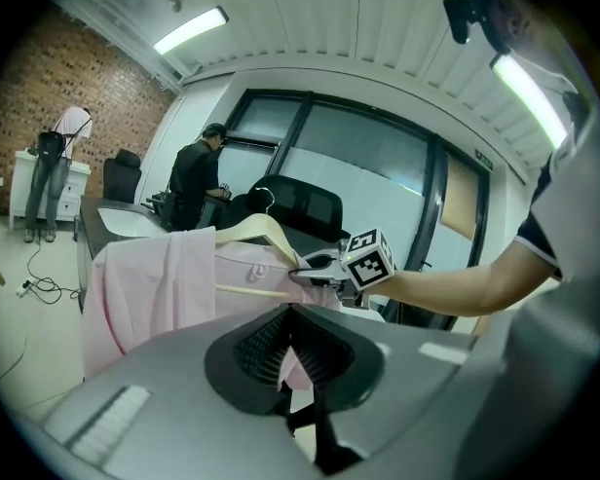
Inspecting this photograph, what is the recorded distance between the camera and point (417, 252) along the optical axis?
1240 mm

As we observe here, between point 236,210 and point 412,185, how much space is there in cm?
173.5

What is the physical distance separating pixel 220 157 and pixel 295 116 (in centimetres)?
104.4

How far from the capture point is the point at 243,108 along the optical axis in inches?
61.57

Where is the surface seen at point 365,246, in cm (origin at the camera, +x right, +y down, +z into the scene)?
(10.0, 1.1, 21.5)

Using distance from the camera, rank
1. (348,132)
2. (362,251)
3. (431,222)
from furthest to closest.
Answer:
1. (348,132)
2. (431,222)
3. (362,251)

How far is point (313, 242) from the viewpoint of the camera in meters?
0.53

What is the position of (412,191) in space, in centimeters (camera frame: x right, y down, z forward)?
(120.0, -50.7, 131.4)

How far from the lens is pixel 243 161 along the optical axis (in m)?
1.52

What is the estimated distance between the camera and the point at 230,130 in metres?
1.48

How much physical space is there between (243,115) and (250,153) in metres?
0.76

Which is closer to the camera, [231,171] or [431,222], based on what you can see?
[431,222]

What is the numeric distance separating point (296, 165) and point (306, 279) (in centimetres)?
146.7

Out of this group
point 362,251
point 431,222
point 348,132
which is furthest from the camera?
point 348,132

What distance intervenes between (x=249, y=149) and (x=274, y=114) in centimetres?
62.3

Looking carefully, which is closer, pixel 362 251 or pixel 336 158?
pixel 362 251

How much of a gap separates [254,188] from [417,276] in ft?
1.67

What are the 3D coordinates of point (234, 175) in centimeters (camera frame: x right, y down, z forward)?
(-76.4, -75.0, 153.9)

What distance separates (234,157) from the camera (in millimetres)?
1535

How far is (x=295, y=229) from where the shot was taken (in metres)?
0.54

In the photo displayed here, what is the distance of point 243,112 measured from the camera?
1585 millimetres

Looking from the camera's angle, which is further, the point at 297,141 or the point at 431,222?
the point at 297,141

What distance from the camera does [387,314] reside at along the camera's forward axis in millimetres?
1325
